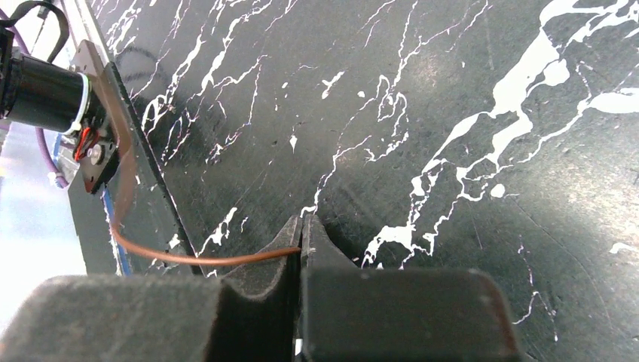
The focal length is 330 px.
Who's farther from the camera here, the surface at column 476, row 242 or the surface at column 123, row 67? the surface at column 123, row 67
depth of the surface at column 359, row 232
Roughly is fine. 141 millimeters
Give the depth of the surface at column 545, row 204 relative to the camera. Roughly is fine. 104 millimeters
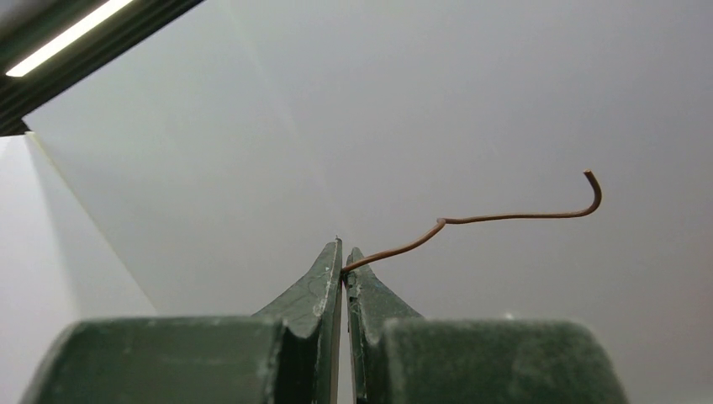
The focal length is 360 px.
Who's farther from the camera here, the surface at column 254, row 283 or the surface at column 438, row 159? the surface at column 254, row 283
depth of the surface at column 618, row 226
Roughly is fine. 571 millimeters
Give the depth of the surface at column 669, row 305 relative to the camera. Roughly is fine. 597 millimeters
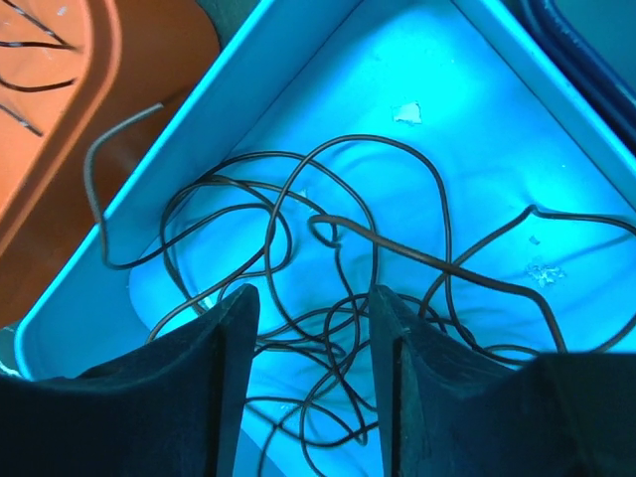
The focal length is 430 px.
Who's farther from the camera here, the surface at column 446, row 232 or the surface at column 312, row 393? the surface at column 312, row 393
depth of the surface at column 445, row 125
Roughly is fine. 141 millimeters
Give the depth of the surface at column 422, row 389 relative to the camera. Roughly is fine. 63 millimeters
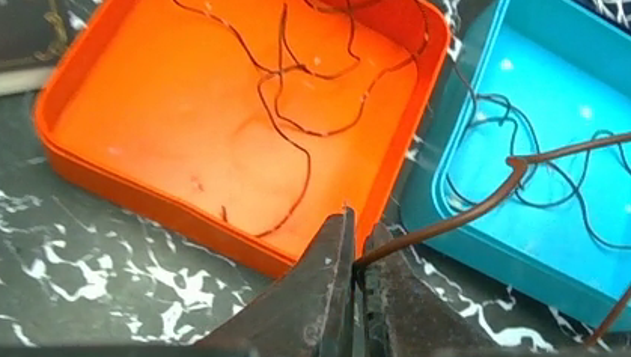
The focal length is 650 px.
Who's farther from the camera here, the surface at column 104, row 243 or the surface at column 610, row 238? the surface at column 610, row 238
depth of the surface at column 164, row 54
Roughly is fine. 405 millimeters
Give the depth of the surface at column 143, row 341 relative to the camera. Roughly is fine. 364 millimeters
